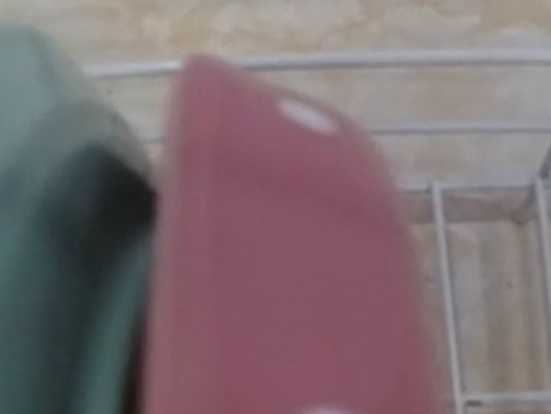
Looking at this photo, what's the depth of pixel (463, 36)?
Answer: 295 mm
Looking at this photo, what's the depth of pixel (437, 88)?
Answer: 289 mm
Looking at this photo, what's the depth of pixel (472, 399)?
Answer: 252 mm
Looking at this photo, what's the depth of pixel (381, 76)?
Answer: 291 mm
